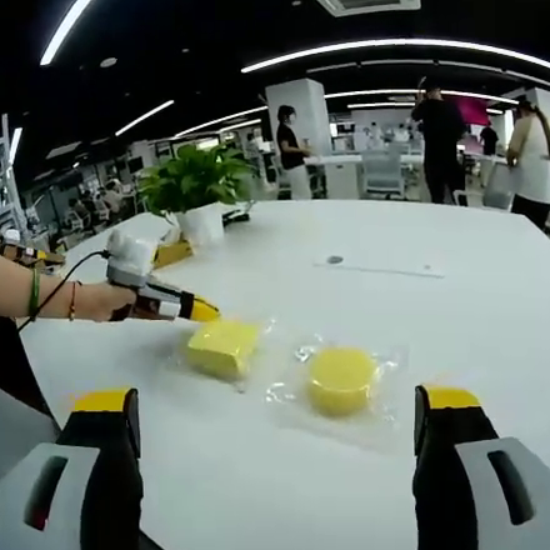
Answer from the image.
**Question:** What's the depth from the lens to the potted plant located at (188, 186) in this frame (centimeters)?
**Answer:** 63.1cm

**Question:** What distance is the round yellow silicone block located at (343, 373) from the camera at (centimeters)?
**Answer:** 26.4cm

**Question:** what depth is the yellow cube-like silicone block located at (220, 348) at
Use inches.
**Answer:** 12.9in

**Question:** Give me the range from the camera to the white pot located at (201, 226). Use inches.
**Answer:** 30.6in

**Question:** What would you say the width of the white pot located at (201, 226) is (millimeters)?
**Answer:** 128mm

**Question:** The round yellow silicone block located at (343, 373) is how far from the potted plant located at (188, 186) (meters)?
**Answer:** 0.581m

